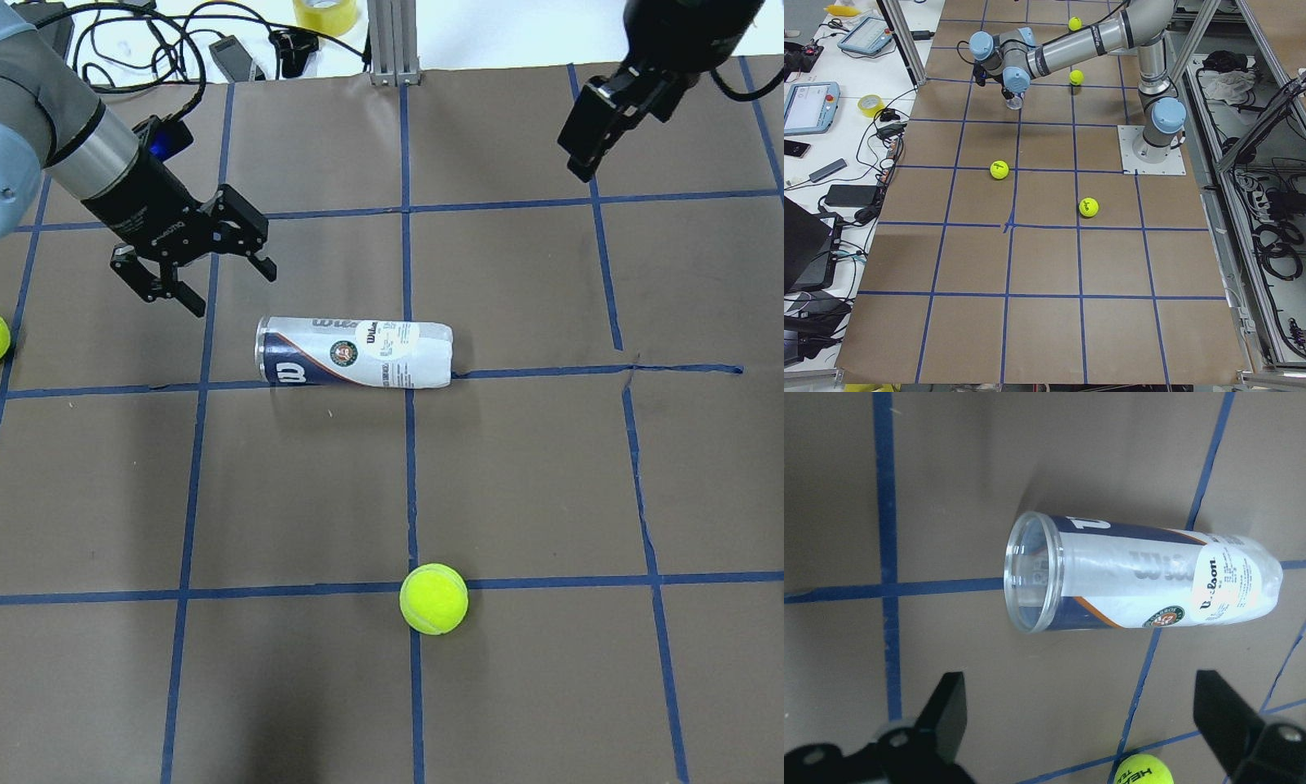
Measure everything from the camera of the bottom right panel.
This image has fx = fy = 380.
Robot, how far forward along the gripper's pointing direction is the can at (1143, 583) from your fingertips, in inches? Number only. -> 3.4
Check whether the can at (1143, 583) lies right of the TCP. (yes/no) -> Yes
